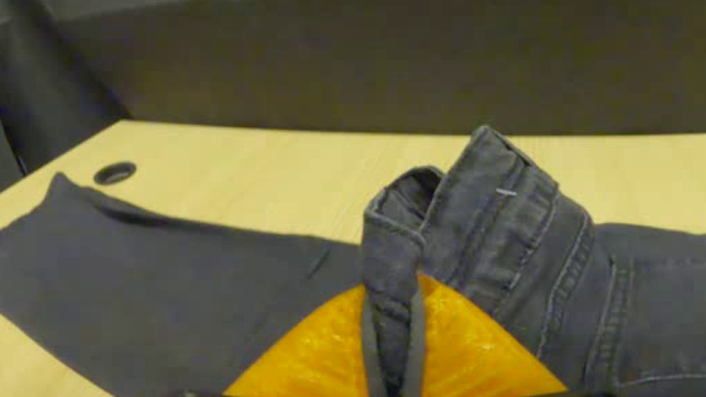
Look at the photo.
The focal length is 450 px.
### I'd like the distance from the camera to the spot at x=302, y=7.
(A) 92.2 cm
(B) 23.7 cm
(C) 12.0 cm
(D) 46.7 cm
D

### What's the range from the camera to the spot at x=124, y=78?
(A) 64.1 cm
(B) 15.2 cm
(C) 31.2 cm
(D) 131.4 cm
A

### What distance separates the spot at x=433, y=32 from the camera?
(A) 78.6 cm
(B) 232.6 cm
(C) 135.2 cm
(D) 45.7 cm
D

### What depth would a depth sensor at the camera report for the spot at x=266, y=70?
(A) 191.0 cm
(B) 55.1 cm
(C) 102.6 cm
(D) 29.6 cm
B

